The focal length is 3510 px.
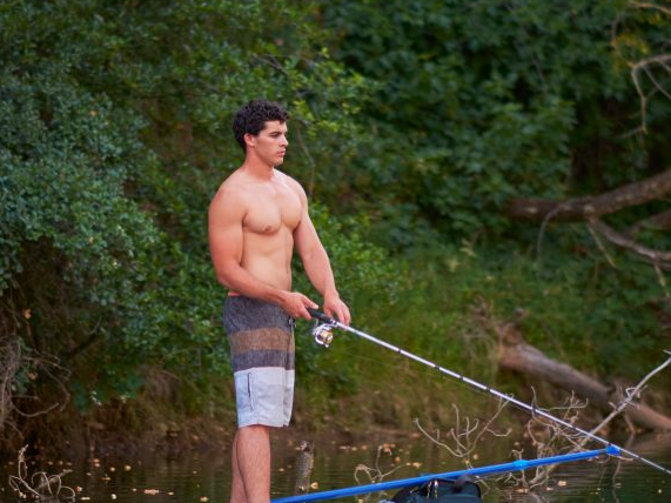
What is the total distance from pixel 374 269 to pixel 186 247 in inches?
68.2

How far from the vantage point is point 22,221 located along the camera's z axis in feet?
77.7

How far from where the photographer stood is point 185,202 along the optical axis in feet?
95.4

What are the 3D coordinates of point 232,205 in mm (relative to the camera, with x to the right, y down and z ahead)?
(-482, -216, 16357)

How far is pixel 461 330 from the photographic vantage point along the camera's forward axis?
36.6 metres

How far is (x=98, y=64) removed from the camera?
89.8ft

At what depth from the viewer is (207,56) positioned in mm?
28520

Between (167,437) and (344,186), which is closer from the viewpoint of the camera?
(167,437)

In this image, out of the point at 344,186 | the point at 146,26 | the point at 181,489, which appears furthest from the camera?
the point at 344,186

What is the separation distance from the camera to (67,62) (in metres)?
26.2

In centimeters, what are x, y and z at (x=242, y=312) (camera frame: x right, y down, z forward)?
(-43, 28, 1634)

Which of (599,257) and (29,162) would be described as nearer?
(29,162)

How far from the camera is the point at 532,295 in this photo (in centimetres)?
3928

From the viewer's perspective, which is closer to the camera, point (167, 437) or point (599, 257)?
point (167, 437)

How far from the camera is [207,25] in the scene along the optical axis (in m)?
29.1

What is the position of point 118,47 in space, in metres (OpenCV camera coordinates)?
(-1.70, -1.60, 27.52)

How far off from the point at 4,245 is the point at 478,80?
19.8 m

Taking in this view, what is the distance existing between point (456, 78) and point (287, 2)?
850cm

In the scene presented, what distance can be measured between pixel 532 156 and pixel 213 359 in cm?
1401

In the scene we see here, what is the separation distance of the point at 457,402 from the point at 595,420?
2275 millimetres

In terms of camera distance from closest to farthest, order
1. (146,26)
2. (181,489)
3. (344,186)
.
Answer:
(181,489) < (146,26) < (344,186)

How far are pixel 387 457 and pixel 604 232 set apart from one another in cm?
1151

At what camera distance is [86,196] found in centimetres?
2460
